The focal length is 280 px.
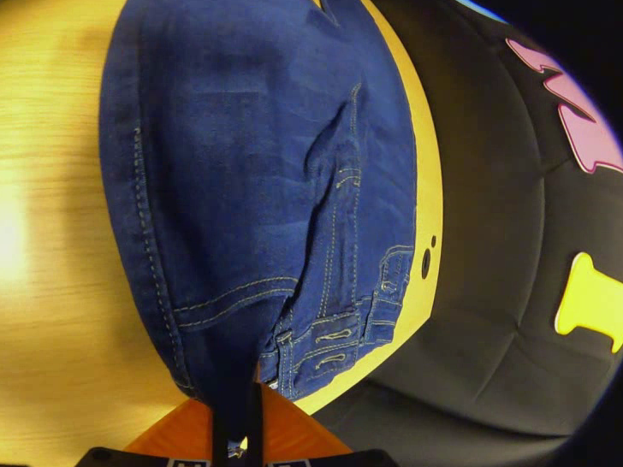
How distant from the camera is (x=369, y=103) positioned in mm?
236

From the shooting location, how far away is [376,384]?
0.628 m

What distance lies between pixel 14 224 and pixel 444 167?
64.7cm

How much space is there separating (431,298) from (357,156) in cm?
47.7

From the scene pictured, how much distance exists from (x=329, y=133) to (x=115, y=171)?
0.138 m

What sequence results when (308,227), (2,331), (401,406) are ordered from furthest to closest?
(401,406) > (308,227) > (2,331)

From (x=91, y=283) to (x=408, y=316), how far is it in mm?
449

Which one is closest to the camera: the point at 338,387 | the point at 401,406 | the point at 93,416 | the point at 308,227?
the point at 93,416

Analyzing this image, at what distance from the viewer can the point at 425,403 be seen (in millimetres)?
533

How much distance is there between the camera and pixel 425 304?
51.8 centimetres

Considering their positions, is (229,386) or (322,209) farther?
(322,209)

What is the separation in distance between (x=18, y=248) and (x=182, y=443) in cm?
9.8

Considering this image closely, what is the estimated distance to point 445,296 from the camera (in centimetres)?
55.6

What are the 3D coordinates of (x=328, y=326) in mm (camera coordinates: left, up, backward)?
(-15, -74, -187)

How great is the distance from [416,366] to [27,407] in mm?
730

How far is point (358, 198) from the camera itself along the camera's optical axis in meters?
0.213

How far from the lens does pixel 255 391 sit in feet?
0.334

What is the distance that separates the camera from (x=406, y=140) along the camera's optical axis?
0.323 m

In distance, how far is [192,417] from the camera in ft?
0.236

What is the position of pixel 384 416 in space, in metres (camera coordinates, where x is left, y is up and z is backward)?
(-0.220, -0.480, -0.514)

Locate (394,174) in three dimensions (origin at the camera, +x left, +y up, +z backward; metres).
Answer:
(-0.092, 0.072, -0.284)

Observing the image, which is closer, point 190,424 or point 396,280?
point 190,424

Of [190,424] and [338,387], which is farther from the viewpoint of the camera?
[338,387]
